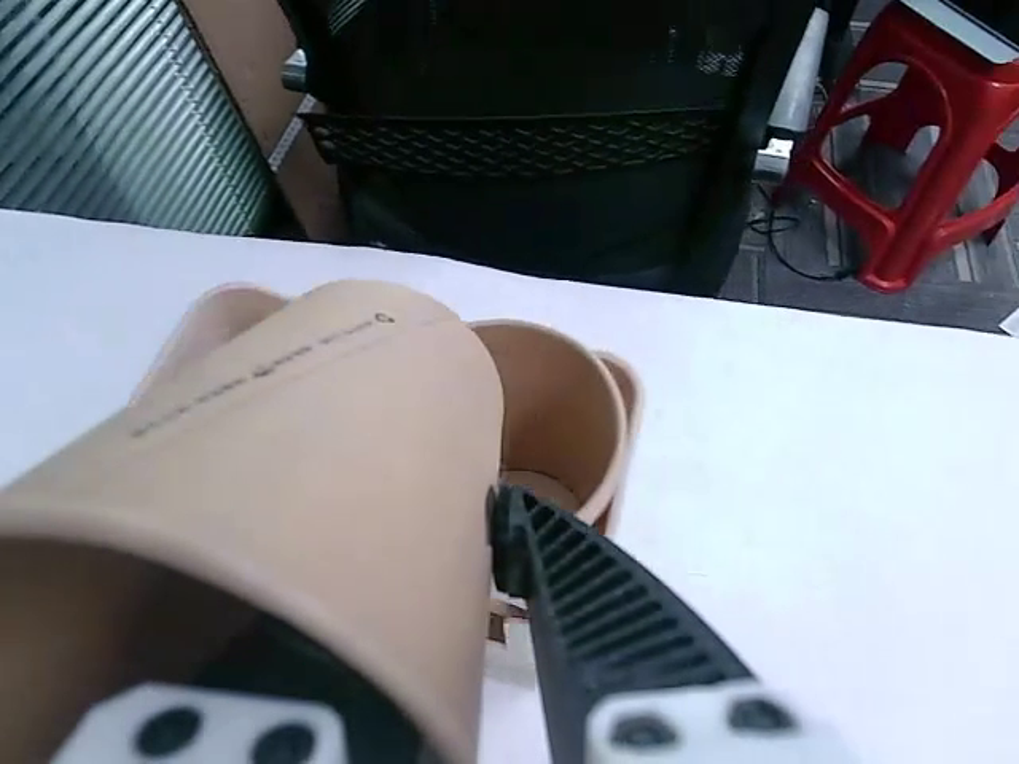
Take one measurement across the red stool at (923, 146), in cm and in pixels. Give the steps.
Real size ≈ 31.9 cm
Edges: (866, 244), (977, 55)
Apparent size = √((977 - 866)² + (244 - 55)²) = 219 px
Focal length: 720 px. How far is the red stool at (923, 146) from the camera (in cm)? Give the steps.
Depth = focal length · real size / apparent size = 720 · 31.9 / 219 = 104.9 cm
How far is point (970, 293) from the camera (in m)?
1.23
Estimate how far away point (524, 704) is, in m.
0.31
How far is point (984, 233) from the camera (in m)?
1.29
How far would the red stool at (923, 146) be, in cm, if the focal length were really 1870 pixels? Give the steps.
Depth = focal length · real size / apparent size = 1870 · 31.9 / 219 = 272.4 cm
